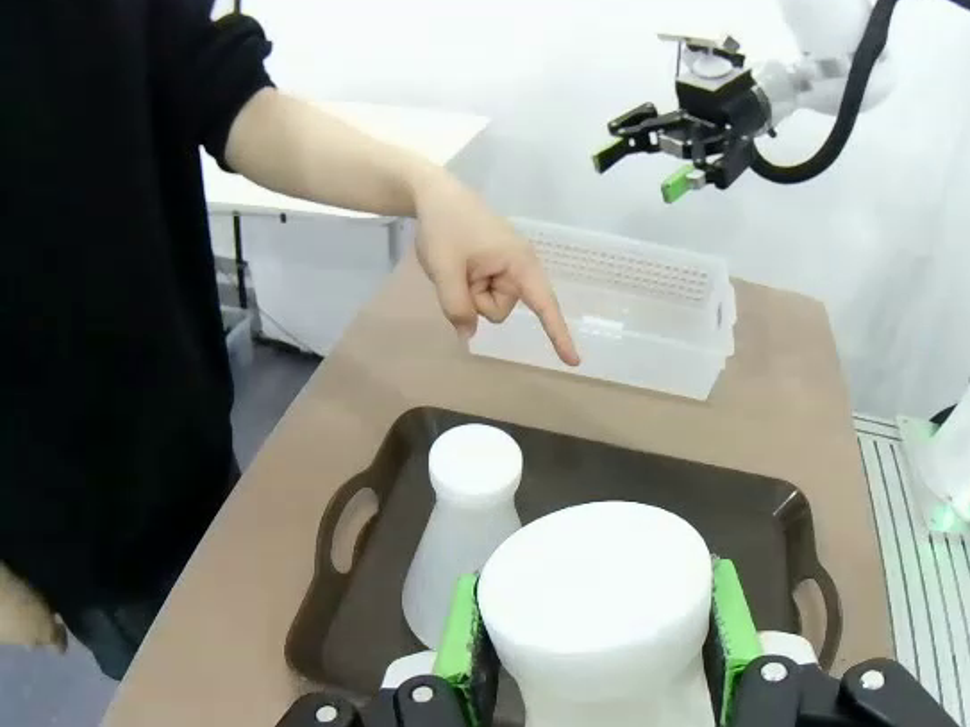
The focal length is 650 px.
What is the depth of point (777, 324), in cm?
83.2
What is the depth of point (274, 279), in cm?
183.0
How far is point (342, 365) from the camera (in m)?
0.654
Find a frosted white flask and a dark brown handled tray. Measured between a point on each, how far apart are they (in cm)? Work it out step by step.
Frosted white flask: pixel (593, 595), depth ≈ 12.6 cm
Dark brown handled tray: pixel (752, 518), depth ≈ 57.8 cm
Difference in the image plane ≈ 17.2 cm
Depth difference = 57.8 − 12.6 = 45.2 cm
Total distance = √(difference in the image plane² + depth difference²) = √(17.2² + 45.2²) = 48.4 cm
